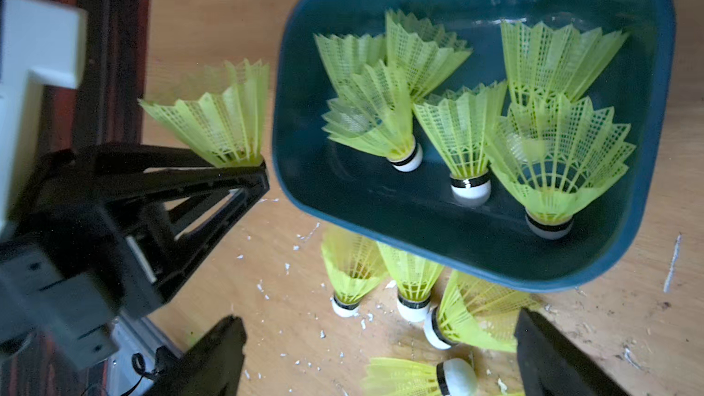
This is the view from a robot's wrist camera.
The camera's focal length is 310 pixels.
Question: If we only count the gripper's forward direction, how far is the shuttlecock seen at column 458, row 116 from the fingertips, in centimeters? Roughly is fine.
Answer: 11 centimeters

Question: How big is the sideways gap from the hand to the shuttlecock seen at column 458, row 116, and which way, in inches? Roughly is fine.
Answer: 2 inches to the right

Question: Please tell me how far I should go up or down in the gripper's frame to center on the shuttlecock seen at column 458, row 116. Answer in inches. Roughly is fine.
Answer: 1 inch up

